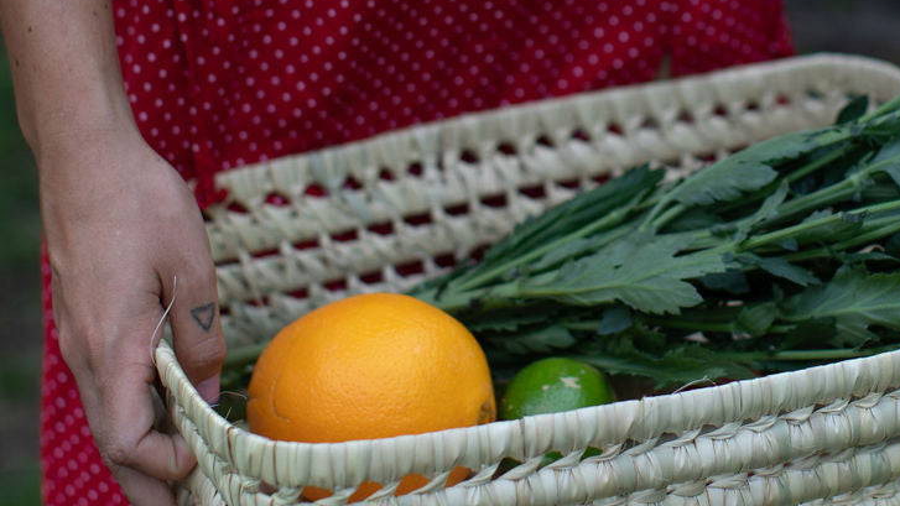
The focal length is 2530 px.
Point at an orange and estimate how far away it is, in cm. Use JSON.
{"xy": [369, 376], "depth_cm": 91.2}
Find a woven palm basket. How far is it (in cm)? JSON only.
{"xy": [653, 450], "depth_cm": 86.6}
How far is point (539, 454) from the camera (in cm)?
84.5
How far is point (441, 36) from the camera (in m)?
1.103
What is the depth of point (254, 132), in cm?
106.7
